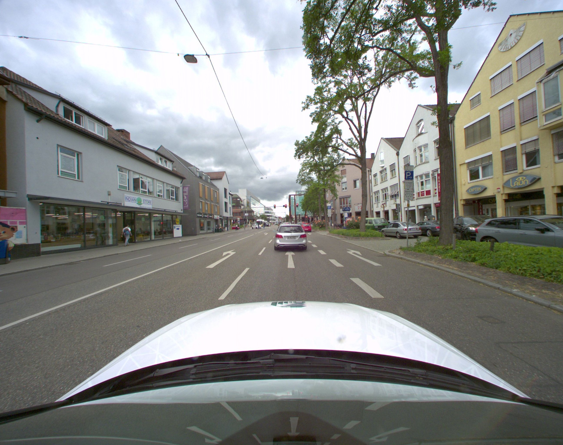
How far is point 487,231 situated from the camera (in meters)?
9.83

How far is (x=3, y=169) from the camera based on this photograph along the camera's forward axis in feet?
37.0

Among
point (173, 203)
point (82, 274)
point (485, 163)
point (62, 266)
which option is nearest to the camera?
point (82, 274)

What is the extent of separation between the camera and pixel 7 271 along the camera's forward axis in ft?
26.8

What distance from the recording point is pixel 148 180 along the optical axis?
2187cm

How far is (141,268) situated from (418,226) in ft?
62.0

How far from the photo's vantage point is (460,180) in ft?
69.5

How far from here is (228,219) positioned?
59962 mm

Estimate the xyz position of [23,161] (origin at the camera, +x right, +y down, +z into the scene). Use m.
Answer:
(-14.04, -3.16, 11.28)

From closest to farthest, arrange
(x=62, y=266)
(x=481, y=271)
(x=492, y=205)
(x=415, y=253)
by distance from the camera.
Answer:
(x=481, y=271) < (x=415, y=253) < (x=62, y=266) < (x=492, y=205)

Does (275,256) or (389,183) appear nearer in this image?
(275,256)

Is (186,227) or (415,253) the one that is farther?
(186,227)

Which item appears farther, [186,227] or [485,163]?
[186,227]

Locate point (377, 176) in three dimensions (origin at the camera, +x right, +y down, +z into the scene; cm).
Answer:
(1751, -838, 4013)

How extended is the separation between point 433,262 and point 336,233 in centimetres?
1566

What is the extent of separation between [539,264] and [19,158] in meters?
21.3

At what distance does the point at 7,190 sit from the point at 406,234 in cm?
2566

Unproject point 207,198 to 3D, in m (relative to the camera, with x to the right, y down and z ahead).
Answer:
(-13.69, -4.03, 37.10)

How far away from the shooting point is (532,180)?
1496cm

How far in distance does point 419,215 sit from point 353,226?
12.9 meters

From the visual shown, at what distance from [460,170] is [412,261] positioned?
65.0ft

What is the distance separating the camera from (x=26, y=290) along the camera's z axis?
5311 millimetres

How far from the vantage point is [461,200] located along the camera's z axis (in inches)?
837
